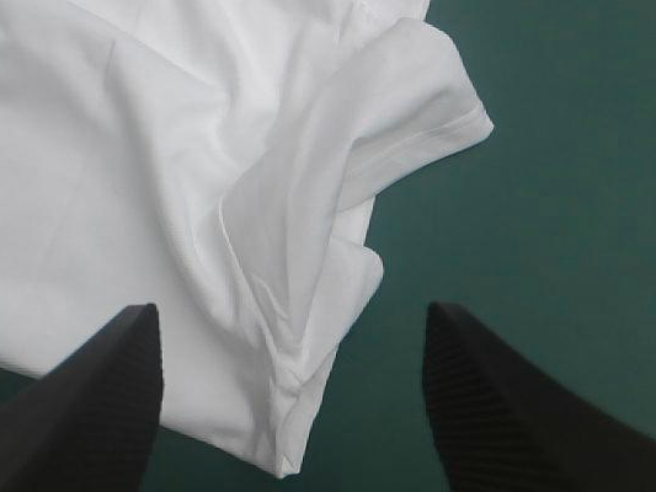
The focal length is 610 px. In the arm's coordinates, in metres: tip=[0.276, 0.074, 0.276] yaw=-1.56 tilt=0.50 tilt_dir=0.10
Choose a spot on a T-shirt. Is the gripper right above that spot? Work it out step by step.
T-shirt: pixel (164, 112)
Where the gripper would land: (297, 306)
Offset right in the picture: about -0.070 m
Offset up in the picture: about 0.093 m
Picture right, in the arm's axes = (cos(yaw), sin(yaw)) = (cos(-1.56), sin(-1.56)) = (0.011, -1.000)
Picture up, in the arm's axes = (-sin(yaw), cos(yaw)) = (1.000, 0.011)
Move = offset right * picture right + offset up * picture up = -0.070 * (0.011, -1.000) + 0.093 * (1.000, 0.011) = (0.092, 0.071) m
Goal = tip + move = (0.276, 0.074) + (0.092, 0.071) = (0.368, 0.145) m
Length of the move = sqrt(0.092^2 + 0.071^2) = 0.116 m
Lined up (within 0.02 m)? 0.116 >= 0.02, so no
